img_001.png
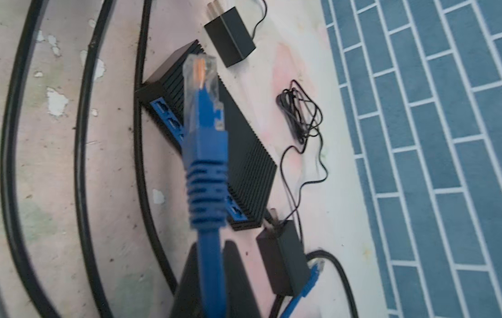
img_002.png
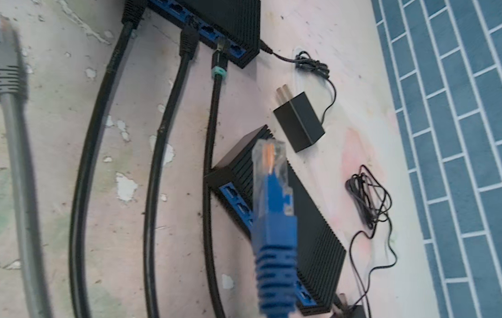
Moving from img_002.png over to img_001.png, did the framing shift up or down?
Down.
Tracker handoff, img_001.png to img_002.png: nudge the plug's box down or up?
Down.
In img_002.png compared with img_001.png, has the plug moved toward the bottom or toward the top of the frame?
Toward the bottom.
